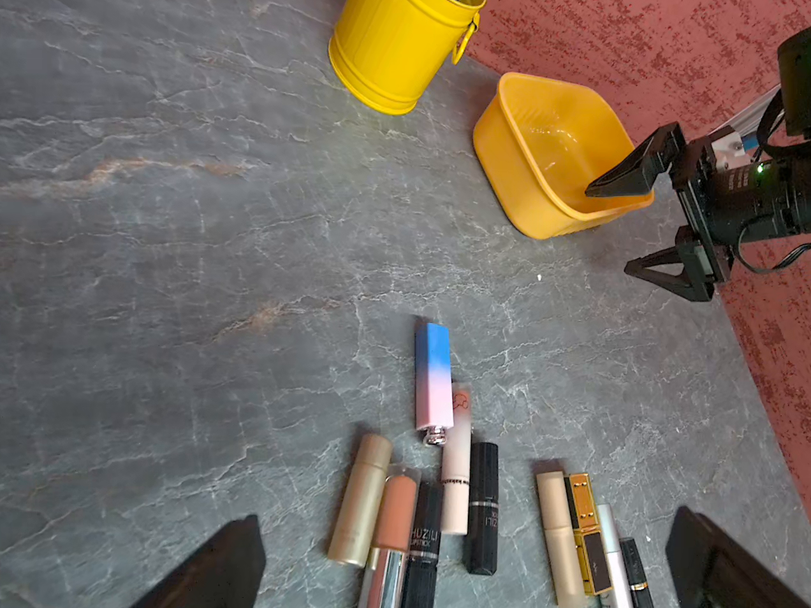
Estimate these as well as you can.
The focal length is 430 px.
Prompt: The yellow bucket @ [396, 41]: lateral and vertical shift needed to align the TCP?
[A] 2 inches to the right / 4 inches down [B] 2 inches to the right / 4 inches up [C] 2 inches to the left / 4 inches down [D] 2 inches to the left / 4 inches up
Response: D

Prompt: What's the forward offset of the yellow bucket from the fingertips along the tool axis?
[A] 9 inches [B] 6 inches [C] 19 inches [D] 13 inches
Response: D

Prompt: Along the tool's pointing axis, how far past the tip is the storage box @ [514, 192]?
[A] 31 inches [B] 68 inches [C] 14 inches
Response: C

